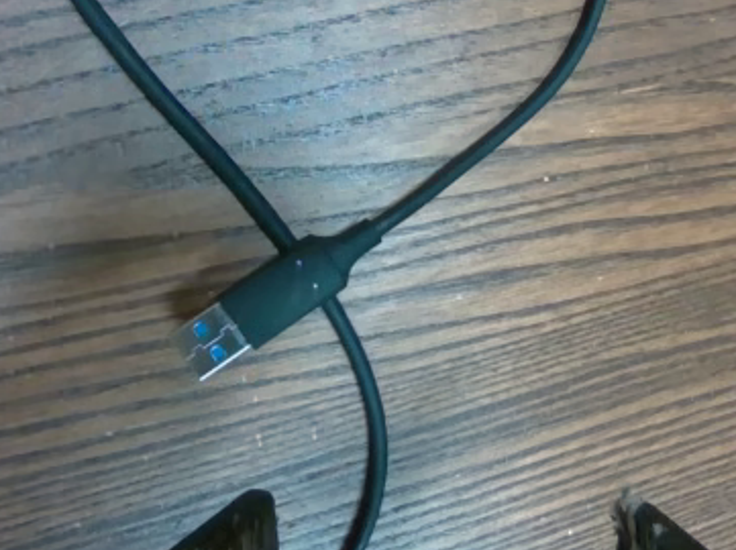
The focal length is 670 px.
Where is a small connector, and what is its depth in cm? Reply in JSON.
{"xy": [213, 345], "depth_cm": 13.9}
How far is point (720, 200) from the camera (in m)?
0.191
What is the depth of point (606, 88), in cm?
17.5
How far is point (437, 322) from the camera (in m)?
0.167
